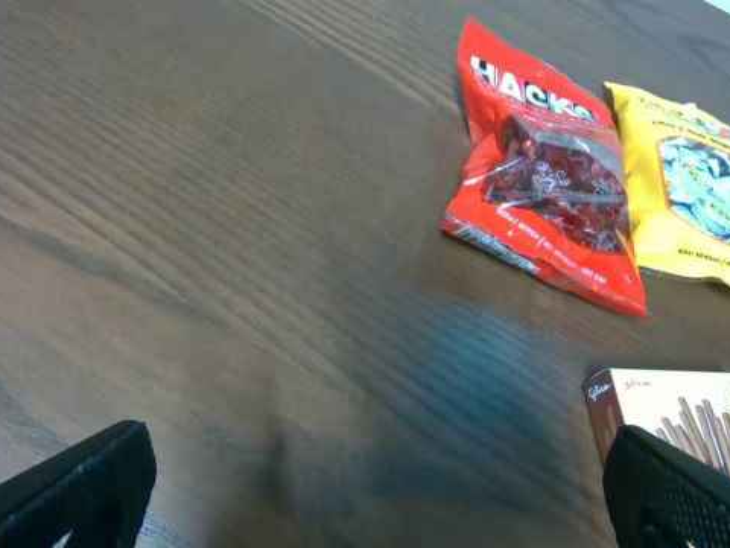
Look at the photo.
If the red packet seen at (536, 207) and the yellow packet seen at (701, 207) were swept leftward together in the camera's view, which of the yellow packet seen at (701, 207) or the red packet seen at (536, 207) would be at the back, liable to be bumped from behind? the yellow packet
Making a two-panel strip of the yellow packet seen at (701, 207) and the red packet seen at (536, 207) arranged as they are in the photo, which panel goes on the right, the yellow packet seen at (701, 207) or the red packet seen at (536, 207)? the yellow packet
